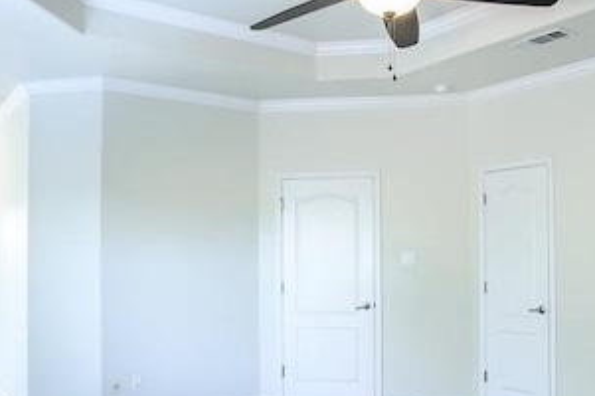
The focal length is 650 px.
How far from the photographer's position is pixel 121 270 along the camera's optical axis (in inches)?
205

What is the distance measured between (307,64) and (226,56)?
2.33ft

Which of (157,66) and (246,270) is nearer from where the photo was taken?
(157,66)

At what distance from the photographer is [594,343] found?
4.54 meters

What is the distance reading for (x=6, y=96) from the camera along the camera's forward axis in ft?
19.2

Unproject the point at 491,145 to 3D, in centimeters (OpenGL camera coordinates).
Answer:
(163, 43, -543)

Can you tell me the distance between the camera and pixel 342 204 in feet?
18.9

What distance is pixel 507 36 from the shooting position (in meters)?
4.21

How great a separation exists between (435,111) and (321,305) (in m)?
1.96

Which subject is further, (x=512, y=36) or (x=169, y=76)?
(x=169, y=76)

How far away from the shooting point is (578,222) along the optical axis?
4730 mm

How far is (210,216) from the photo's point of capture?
5.61 metres

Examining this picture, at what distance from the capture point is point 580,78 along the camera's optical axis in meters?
4.75

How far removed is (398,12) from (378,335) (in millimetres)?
3214

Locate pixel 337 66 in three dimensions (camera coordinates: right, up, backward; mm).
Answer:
(318, 1021, -5193)

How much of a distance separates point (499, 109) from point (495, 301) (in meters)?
1.59

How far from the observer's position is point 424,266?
5.57 metres

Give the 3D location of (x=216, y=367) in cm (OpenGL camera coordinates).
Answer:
(-68, -144, -551)

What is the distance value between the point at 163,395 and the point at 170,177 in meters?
1.77

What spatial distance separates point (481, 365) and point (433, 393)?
1.54ft
